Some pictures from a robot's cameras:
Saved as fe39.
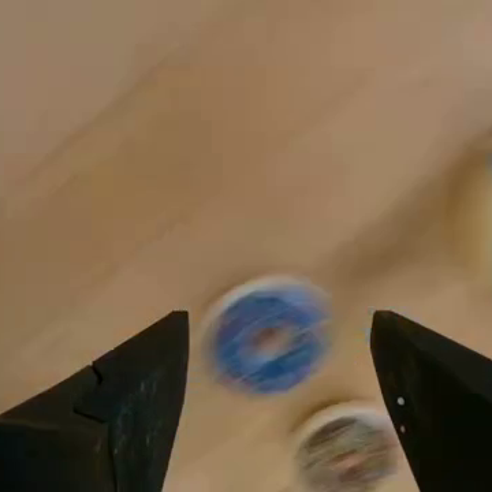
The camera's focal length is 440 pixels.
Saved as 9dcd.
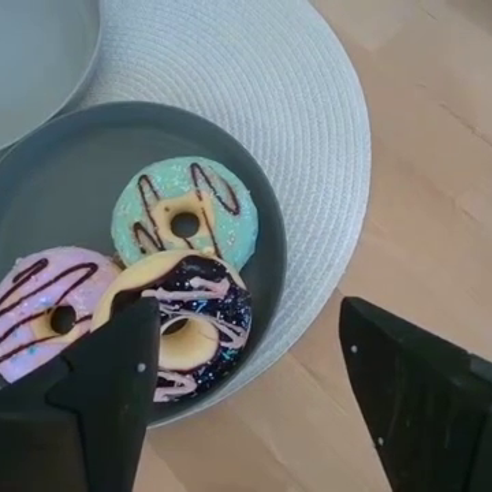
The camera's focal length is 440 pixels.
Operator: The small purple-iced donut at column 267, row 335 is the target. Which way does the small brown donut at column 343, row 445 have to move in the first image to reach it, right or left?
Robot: Left
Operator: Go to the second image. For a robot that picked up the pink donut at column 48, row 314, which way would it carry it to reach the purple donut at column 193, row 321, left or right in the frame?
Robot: Right
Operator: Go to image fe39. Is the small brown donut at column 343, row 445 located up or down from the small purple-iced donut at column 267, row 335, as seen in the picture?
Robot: Down
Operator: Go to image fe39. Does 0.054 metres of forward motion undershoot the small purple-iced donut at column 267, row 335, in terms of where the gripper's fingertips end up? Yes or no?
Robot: Yes
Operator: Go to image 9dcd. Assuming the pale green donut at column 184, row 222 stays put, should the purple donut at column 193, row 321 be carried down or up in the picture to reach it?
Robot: Up
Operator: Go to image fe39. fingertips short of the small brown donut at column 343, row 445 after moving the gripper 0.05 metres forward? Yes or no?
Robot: Yes
